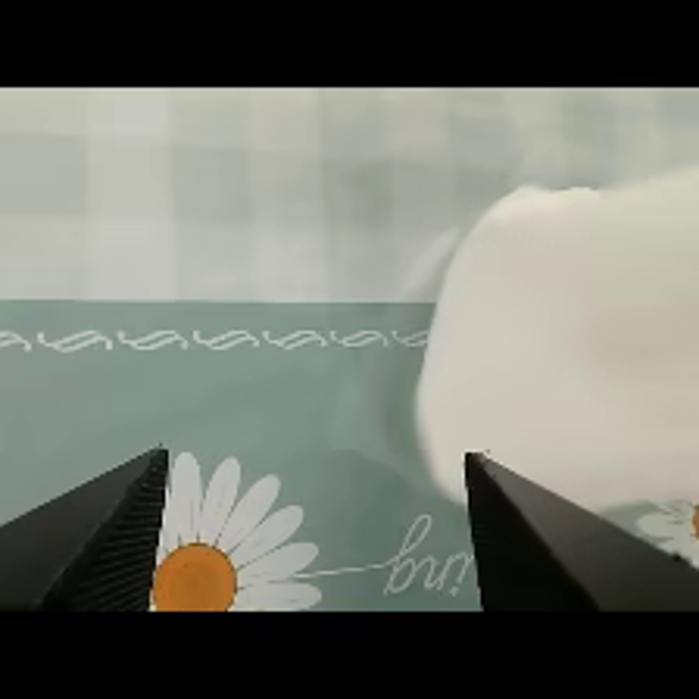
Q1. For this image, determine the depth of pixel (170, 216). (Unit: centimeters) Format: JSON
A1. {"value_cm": 35.7}

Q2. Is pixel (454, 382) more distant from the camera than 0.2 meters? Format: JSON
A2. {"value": true}

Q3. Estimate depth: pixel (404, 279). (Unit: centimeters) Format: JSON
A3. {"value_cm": 39.6}

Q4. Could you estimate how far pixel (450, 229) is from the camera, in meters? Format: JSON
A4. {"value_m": 0.410}

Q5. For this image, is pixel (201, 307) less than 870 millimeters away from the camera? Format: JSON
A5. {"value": true}

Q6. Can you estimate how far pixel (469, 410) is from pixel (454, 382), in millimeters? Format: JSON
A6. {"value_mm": 17}

